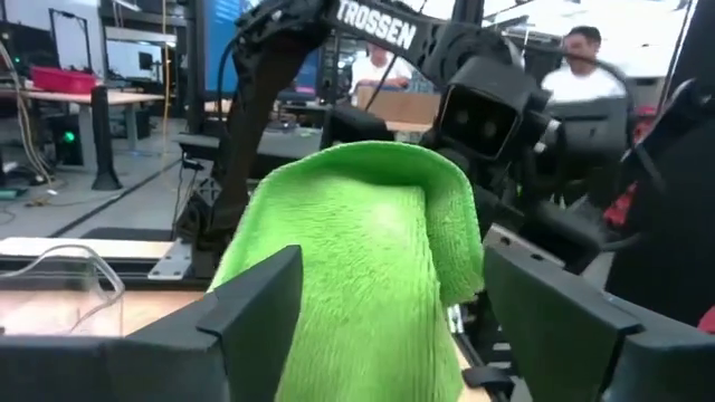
**Ignoring left-right and up-down, how far ahead of the fingers along the tool axis is the white label?**
approximately 298 millimeters

**Is the separation between the green towel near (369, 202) and the tool tip below 25 millimeters? Yes or no?**
no

